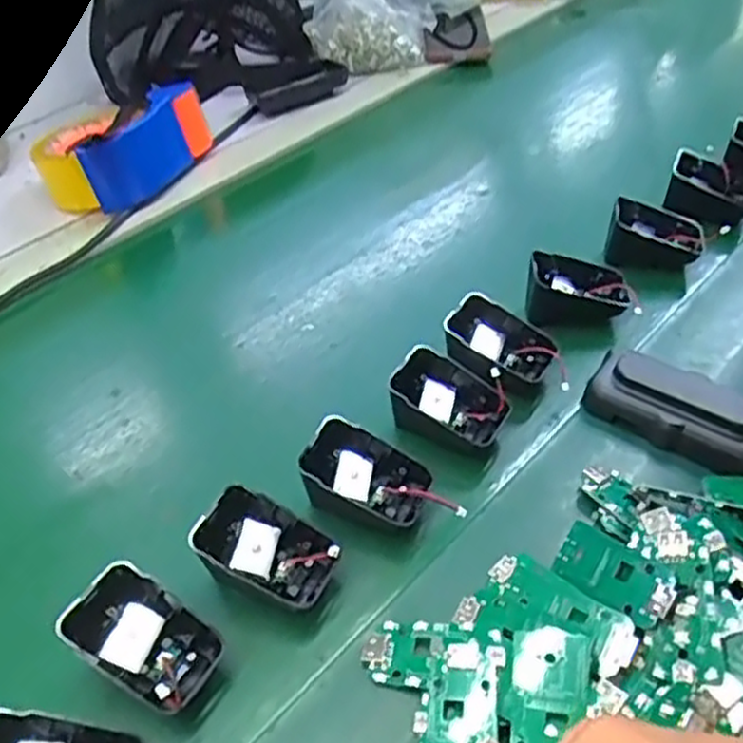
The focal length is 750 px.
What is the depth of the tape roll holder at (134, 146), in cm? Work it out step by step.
Opposite edges: (45, 185), (206, 119)
Physical size ≈ 15.7 cm
Size in the image = sqrt((206 - 45)^2 + (185 - 119)^2) = 174 px
Distance = focal length * physical size / size in the image = 750 * 15.7 / 174 = 67.7 cm
